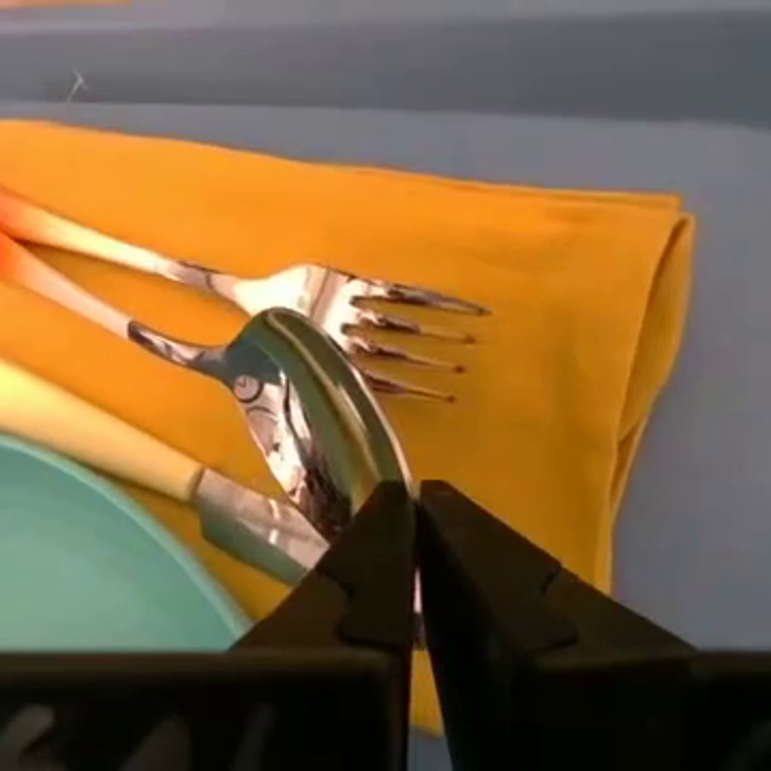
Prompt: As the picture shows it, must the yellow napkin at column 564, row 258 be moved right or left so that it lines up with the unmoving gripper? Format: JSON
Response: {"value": "left"}

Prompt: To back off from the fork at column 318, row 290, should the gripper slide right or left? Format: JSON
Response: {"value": "right"}

